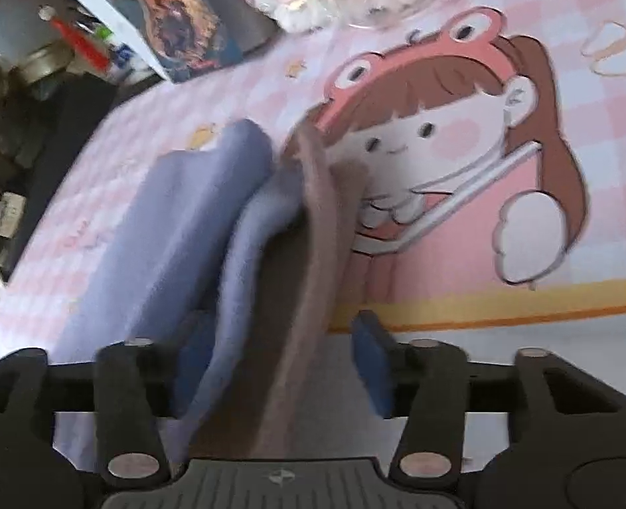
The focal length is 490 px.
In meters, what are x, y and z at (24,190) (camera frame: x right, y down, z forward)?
(-0.427, -0.088, 0.644)

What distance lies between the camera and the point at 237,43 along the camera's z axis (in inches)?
17.76

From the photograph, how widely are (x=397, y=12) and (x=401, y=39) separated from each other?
0.102ft

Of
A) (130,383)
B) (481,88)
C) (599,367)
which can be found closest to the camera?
(130,383)

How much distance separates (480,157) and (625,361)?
12.7cm

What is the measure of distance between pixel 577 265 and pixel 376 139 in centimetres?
15.3

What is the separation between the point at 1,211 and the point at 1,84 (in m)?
0.218

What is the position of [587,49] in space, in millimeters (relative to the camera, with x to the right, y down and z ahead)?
(152, -107, 224)

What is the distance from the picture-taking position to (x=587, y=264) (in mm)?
176

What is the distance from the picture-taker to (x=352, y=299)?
0.792 ft

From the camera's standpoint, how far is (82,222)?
530 millimetres

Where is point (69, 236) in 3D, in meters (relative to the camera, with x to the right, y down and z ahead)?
(-0.283, -0.016, 0.529)

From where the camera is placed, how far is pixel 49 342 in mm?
423

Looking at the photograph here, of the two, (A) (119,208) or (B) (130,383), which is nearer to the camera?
(B) (130,383)

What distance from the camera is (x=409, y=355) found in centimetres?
9.6

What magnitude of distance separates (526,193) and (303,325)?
0.116 meters

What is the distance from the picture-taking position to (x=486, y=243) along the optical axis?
0.211 m

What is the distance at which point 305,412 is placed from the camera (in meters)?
0.222

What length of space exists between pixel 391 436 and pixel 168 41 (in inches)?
19.43

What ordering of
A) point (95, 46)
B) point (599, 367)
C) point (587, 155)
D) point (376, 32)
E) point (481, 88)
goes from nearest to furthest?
point (599, 367), point (587, 155), point (481, 88), point (376, 32), point (95, 46)

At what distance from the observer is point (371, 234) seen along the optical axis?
0.842 feet

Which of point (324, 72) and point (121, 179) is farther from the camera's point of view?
point (121, 179)

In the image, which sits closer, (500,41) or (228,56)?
(500,41)
